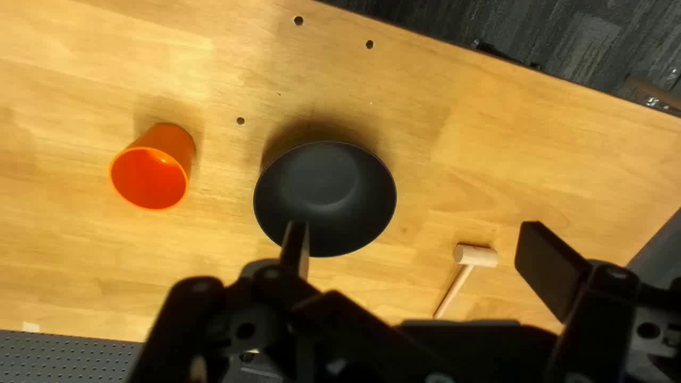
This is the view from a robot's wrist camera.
<question>Which direction, right or left, would a robot push the bowl at pixel (326, 194) to get it to the cup?</question>
<answer>left</answer>
<question>Does the bowl at pixel (326, 194) stay within the width that fits between gripper fingers opened to 0.3 metres? Return a boolean.</question>
<answer>true</answer>
